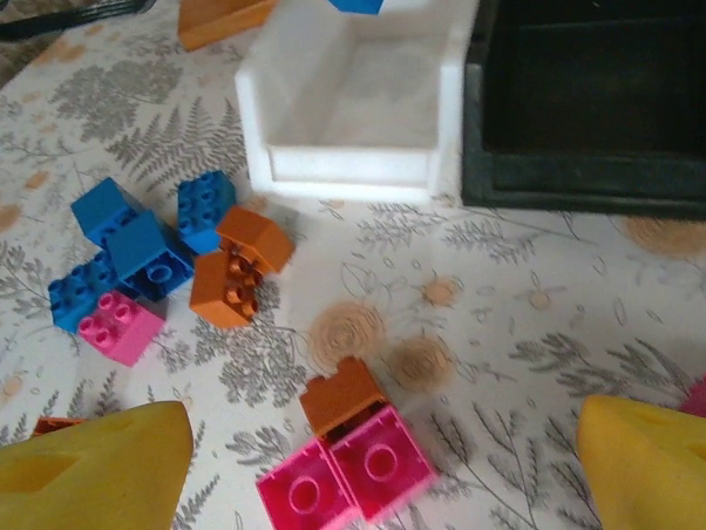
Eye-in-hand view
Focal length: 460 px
Operator: To withdraw sideways from the black bin at pixel (597,73), should the gripper move to the left or to the right?
Robot: left
Operator: Which way must the black bin at pixel (597,73) move to reach the legos at pixel (343,477), left or right?
Robot: left
Operator: Image-space vertical direction needed to move the legos at pixel (343,477) onto the black bin at pixel (597,73): up or down?
Robot: up
Operator: What depth direction, closer to the camera or farther from it, takes the black bin at pixel (597,73) to the legos at pixel (343,477)?
Robot: closer
